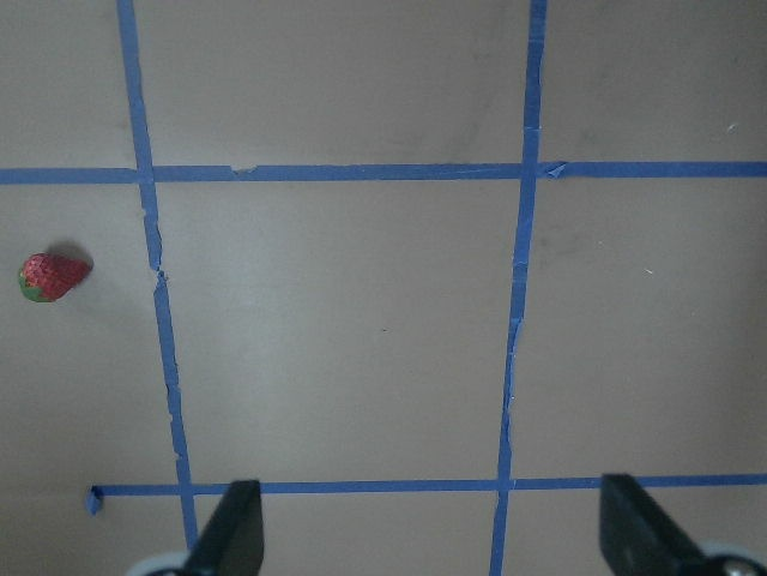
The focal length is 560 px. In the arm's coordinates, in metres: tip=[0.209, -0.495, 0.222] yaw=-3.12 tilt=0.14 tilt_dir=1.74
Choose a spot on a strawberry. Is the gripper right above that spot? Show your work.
Strawberry: at (49, 276)
Spot straight below the gripper: (398, 293)
Offset right in the picture ~ -0.218 m
Offset up in the picture ~ 0.025 m
Picture right, in the arm's axes = (cos(yaw), sin(yaw)) = (cos(-3.12), sin(-3.12)) = (-1.000, -0.022)
Picture up, in the arm's axes = (-sin(yaw), cos(yaw)) = (0.022, -1.000)
Move = offset right * picture right + offset up * picture up = -0.218 * (-1.000, -0.022) + 0.025 * (0.022, -1.000) = (0.219, -0.020) m
Goal = tip + move = (0.209, -0.495) + (0.219, -0.020) = (0.428, -0.515) m
Length of the move = sqrt(0.219**2 + (-0.020)**2) = 0.220 m
Lined up (within 0.02 m)? 0.220 >= 0.02, so no
